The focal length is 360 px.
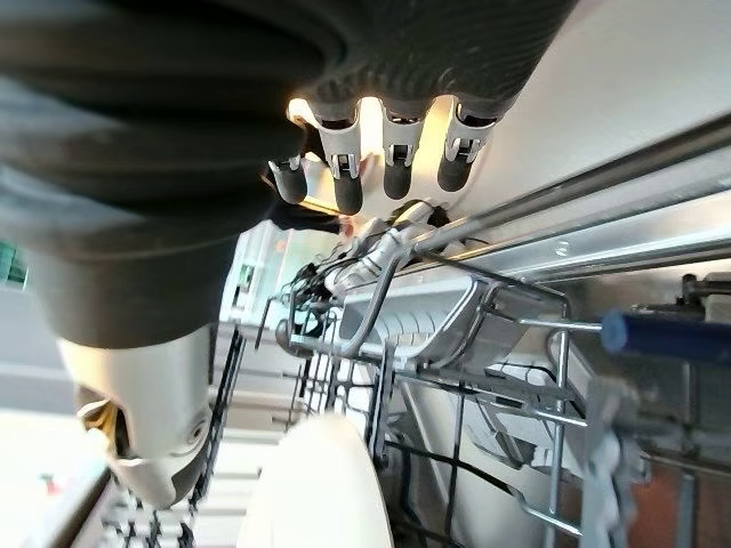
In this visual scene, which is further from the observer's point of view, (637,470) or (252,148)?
(637,470)

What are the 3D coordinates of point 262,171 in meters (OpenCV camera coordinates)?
(-0.016, -0.021, 0.063)

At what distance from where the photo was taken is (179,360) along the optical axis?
82 millimetres

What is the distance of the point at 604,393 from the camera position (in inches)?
3.67

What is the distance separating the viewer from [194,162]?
49 millimetres

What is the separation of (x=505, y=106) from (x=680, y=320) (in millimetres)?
64

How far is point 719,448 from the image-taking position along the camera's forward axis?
0.332ft

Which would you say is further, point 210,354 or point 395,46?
point 210,354

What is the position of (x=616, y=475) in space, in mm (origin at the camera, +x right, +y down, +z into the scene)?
(64, 45, 87)

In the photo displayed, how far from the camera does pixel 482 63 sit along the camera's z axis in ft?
0.22

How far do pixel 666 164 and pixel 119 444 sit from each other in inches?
6.85

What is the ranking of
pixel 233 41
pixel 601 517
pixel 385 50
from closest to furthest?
pixel 233 41 < pixel 385 50 < pixel 601 517

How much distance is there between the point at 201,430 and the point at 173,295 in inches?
2.45

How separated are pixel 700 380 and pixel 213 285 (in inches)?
5.14

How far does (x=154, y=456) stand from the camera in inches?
4.12

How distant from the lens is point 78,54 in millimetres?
37

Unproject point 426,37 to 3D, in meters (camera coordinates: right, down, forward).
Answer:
(0.012, -0.043, 0.060)

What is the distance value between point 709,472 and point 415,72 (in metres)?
0.14

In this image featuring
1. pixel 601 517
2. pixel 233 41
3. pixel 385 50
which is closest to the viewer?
pixel 233 41

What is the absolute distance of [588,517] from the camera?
0.09 metres

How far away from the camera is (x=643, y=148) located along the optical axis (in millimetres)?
105

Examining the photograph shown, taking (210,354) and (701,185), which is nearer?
(701,185)

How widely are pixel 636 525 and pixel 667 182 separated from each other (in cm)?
11.4
